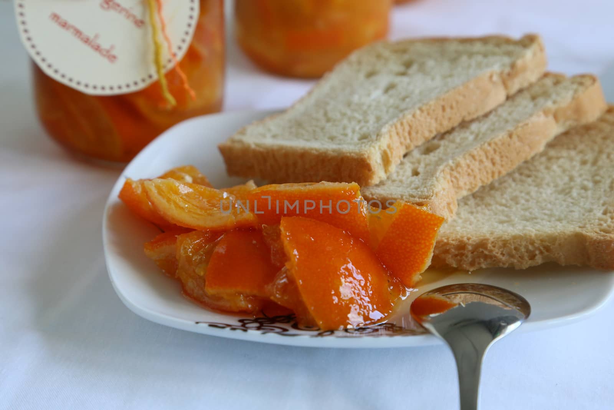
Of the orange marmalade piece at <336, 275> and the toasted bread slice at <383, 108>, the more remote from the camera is the toasted bread slice.
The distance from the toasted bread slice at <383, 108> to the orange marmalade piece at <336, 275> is 3.4 inches.
